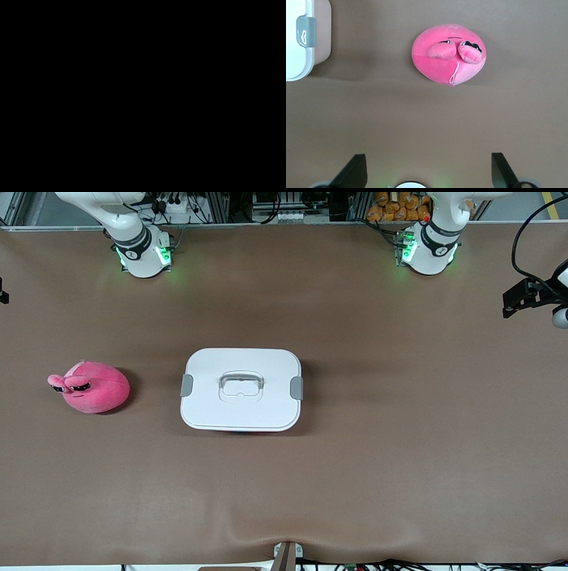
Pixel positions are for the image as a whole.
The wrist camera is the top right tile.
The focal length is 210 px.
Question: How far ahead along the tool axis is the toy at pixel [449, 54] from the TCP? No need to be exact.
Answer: 28 cm

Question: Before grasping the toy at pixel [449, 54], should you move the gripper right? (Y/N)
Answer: Y

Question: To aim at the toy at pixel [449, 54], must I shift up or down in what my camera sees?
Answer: up

